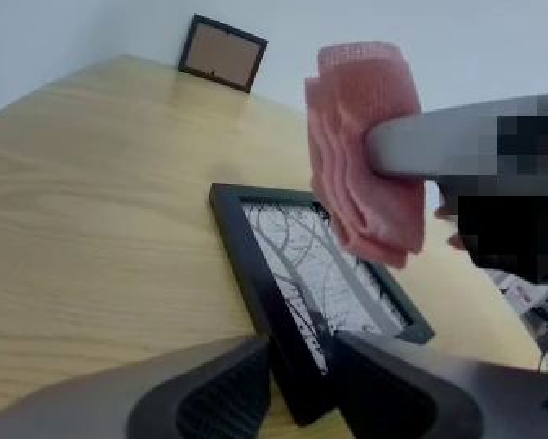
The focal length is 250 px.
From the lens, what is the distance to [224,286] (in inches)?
5.15

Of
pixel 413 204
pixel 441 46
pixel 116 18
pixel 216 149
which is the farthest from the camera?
pixel 441 46

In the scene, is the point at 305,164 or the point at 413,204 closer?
the point at 413,204

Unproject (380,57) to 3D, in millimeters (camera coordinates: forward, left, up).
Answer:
(88, -45, 70)

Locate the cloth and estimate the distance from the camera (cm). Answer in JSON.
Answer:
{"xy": [361, 150], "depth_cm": 10.6}

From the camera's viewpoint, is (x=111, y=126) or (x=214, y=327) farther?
(x=111, y=126)

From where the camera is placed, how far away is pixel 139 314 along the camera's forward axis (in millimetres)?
102

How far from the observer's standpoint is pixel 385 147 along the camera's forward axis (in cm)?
9.5

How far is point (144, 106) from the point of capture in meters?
0.251

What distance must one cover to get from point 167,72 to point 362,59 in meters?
0.411

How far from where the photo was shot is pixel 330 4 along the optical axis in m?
0.376

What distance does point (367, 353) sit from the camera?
0.078 meters

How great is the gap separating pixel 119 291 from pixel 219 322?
49 millimetres

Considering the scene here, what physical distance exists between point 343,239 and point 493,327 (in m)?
0.230

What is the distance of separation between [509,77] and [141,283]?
3.187 feet

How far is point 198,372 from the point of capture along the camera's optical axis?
0.226 ft

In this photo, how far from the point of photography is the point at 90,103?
8.44 inches

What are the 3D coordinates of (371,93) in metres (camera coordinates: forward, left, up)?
(0.095, -0.042, 0.055)
